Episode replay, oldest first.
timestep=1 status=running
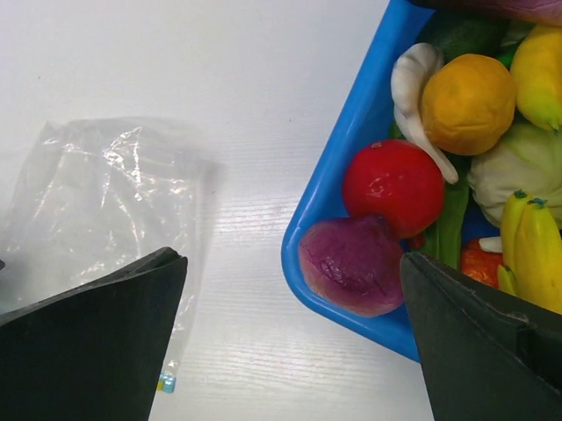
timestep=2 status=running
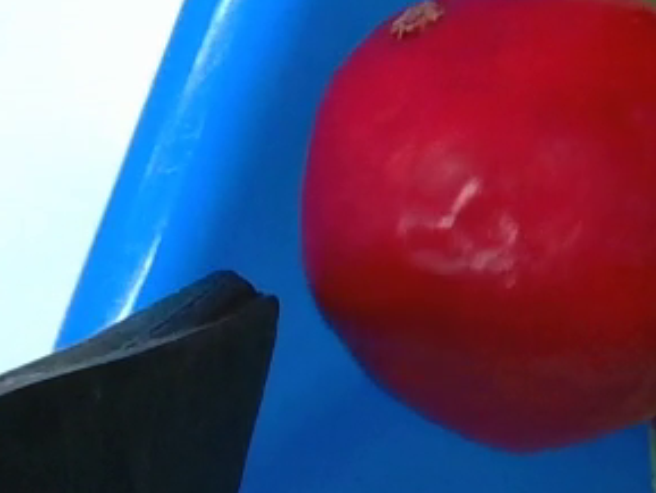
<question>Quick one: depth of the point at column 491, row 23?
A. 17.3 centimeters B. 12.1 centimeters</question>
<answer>B. 12.1 centimeters</answer>
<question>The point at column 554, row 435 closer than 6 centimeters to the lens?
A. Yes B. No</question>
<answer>B. No</answer>
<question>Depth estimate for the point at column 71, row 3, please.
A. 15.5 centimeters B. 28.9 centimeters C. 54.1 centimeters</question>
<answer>B. 28.9 centimeters</answer>
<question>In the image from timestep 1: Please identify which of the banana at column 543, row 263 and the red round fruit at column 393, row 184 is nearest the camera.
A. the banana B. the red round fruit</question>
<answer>A. the banana</answer>
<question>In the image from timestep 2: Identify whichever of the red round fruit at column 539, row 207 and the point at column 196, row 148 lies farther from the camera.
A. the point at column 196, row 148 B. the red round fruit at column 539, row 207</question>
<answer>A. the point at column 196, row 148</answer>
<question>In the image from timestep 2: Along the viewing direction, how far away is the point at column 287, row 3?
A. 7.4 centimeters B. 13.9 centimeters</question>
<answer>B. 13.9 centimeters</answer>
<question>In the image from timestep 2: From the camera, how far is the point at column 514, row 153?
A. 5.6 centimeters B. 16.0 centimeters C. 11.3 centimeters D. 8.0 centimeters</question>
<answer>C. 11.3 centimeters</answer>
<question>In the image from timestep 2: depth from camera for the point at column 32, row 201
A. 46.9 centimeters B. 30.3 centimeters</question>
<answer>B. 30.3 centimeters</answer>
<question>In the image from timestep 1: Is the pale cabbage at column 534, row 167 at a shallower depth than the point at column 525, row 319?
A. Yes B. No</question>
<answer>B. No</answer>
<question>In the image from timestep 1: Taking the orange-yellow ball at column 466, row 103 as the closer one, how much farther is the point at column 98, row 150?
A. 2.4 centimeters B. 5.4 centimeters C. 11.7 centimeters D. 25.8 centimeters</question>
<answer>D. 25.8 centimeters</answer>
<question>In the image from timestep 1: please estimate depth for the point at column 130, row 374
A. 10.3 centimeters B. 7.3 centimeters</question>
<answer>A. 10.3 centimeters</answer>
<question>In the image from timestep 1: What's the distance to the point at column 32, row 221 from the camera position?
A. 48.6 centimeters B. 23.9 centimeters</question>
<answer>A. 48.6 centimeters</answer>
